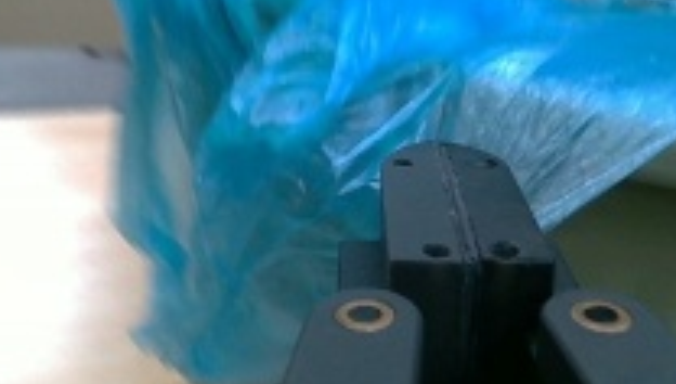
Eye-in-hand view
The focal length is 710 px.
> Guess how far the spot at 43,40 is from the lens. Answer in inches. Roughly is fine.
64 inches.
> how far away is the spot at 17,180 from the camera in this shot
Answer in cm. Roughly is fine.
46 centimetres.
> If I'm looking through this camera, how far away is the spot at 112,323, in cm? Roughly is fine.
35 centimetres.
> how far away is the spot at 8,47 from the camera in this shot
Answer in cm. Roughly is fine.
159 centimetres.
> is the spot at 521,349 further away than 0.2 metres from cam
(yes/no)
No.
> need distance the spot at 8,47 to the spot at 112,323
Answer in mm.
1433 millimetres.
